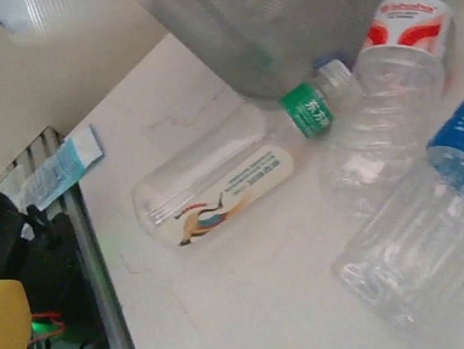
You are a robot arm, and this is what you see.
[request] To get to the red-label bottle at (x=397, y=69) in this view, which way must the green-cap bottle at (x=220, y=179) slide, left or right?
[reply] right
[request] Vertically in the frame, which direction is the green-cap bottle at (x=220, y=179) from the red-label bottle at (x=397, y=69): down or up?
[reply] down
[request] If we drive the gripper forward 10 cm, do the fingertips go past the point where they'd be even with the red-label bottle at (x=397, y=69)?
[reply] nope
